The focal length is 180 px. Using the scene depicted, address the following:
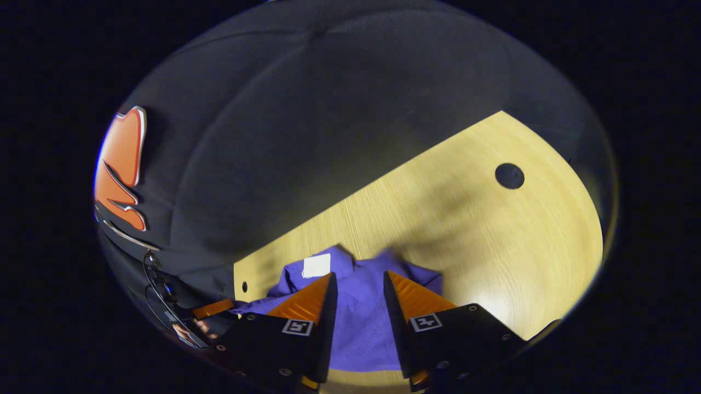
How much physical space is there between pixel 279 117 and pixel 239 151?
7.2 centimetres

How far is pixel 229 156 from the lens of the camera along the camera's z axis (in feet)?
0.582

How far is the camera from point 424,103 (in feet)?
0.649

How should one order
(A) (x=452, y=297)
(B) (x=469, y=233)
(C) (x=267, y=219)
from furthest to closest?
1. (C) (x=267, y=219)
2. (B) (x=469, y=233)
3. (A) (x=452, y=297)

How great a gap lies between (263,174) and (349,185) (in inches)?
6.70

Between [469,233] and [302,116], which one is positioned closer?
[302,116]

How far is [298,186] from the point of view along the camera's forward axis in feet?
0.960

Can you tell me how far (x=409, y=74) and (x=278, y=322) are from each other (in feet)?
0.915

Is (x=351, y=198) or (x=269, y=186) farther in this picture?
(x=351, y=198)

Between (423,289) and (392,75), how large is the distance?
239 millimetres

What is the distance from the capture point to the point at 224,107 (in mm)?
118

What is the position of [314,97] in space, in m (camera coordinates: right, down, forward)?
(-0.039, -0.127, 0.153)

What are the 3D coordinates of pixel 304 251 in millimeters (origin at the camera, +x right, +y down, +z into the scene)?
(-112, 136, 396)

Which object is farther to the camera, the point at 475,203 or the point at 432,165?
the point at 432,165

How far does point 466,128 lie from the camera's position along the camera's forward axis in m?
0.281

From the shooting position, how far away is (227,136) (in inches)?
5.96

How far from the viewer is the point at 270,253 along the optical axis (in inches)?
18.63

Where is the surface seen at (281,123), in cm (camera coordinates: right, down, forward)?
(-7.9, -10.0, 17.0)

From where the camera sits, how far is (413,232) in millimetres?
272

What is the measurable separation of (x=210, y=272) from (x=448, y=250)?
96.5 centimetres

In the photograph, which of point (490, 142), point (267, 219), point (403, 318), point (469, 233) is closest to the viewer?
point (403, 318)

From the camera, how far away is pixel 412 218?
0.934 feet

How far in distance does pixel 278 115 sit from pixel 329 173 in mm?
148
